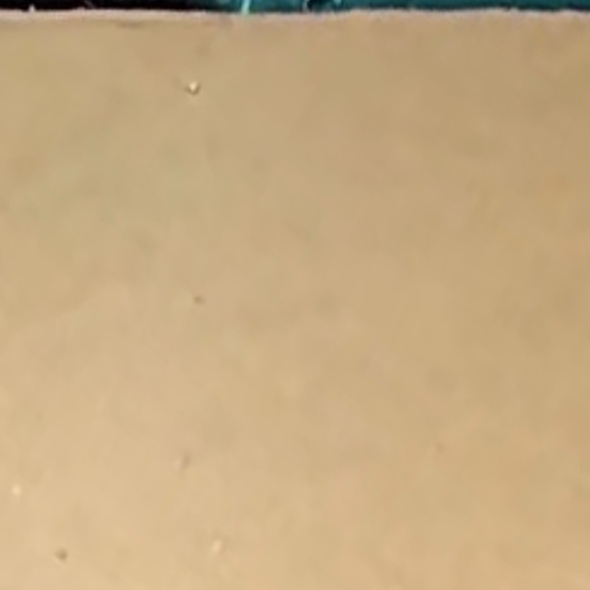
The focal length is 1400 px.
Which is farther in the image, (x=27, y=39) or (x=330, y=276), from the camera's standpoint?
(x=27, y=39)

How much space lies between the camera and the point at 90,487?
0.26 m

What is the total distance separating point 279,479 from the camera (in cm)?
25.5

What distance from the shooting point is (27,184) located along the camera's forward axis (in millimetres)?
294

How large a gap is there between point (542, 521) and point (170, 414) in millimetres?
70

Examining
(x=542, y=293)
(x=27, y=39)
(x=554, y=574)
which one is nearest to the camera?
(x=554, y=574)

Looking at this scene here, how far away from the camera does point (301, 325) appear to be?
0.27m

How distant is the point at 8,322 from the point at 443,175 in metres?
0.09

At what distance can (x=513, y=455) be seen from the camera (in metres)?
0.25

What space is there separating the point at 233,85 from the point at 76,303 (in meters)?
0.06

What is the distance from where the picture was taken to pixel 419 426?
0.846ft

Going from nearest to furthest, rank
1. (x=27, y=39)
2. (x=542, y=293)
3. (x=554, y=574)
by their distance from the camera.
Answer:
(x=554, y=574) → (x=542, y=293) → (x=27, y=39)

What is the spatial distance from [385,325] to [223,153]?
2.18 inches

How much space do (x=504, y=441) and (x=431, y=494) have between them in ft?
0.06

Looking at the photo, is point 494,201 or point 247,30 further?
point 247,30

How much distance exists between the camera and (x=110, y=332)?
0.27 metres

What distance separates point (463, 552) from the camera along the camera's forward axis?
24.4 cm

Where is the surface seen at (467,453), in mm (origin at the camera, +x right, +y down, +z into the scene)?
(31, 29, 254)

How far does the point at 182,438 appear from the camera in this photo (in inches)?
10.17

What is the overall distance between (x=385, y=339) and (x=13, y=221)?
0.08m

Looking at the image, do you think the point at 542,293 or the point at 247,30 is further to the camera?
the point at 247,30

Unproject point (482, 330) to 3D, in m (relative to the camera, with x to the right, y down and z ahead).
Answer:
(0.036, 0.007, 0.267)

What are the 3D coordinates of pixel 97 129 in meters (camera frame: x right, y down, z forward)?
(-0.041, -0.035, 0.299)
